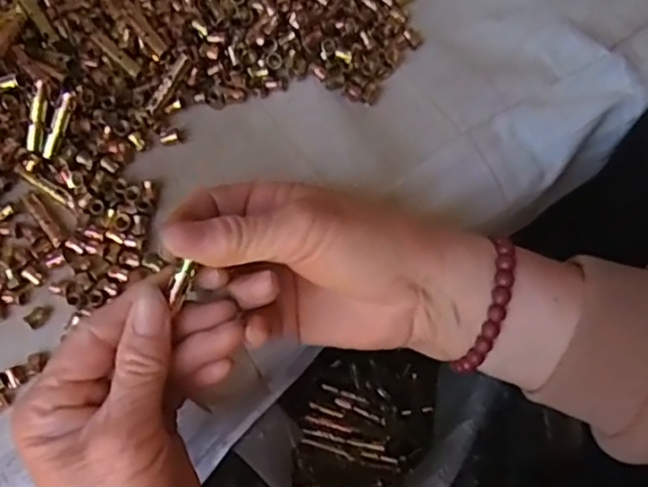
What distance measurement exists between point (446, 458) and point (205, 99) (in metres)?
0.283

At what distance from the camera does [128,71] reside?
1.152 ft

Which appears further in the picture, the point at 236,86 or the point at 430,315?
the point at 236,86

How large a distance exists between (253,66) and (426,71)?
0.337 feet

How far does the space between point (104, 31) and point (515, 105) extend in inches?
9.55

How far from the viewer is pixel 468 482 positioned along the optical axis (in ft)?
1.482

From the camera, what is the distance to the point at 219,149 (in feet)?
1.208

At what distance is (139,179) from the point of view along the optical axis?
1.166 feet

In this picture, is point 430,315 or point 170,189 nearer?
point 430,315

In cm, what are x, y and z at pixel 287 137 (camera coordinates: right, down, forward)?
(-2.1, -6.2, 36.9)

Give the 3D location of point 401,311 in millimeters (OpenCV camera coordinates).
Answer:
(34, 30, 282)

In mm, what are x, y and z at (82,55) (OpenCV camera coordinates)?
(-139, -108, 358)

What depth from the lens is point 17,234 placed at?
1.120 feet

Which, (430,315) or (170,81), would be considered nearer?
(430,315)

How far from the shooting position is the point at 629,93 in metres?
0.373

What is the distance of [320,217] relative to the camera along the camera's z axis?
0.263 meters

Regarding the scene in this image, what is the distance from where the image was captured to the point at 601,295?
0.940 feet

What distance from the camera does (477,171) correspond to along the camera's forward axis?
14.51 inches

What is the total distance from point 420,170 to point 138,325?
0.183 m

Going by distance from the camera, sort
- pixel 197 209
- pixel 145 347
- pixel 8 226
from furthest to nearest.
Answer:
pixel 8 226
pixel 197 209
pixel 145 347

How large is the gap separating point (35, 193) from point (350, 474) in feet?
1.076

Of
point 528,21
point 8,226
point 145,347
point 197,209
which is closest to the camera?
point 145,347

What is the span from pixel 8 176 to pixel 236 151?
129 millimetres
